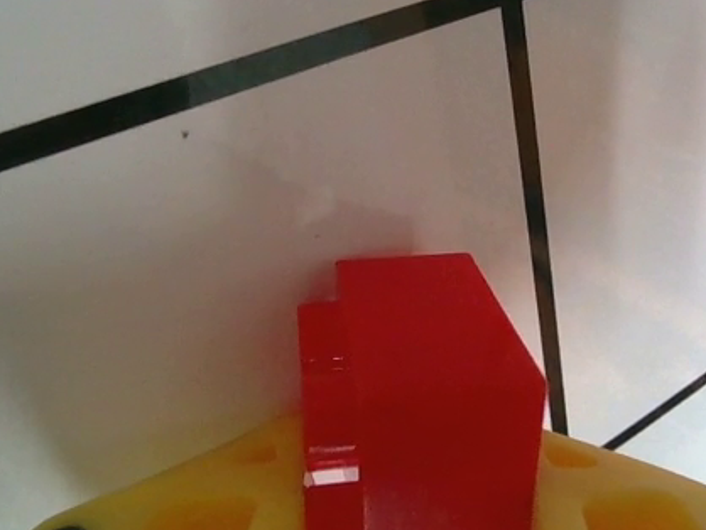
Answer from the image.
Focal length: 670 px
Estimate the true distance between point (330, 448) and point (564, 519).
Best guess: 2.5 centimetres.
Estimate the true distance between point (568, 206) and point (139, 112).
Best guess: 7.0 centimetres.
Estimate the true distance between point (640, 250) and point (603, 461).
Best guess: 5.8 centimetres.
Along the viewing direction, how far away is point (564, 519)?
Close to 6.7 centimetres.
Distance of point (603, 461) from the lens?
About 7.8 centimetres.
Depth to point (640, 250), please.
I'd say 12.4 centimetres.
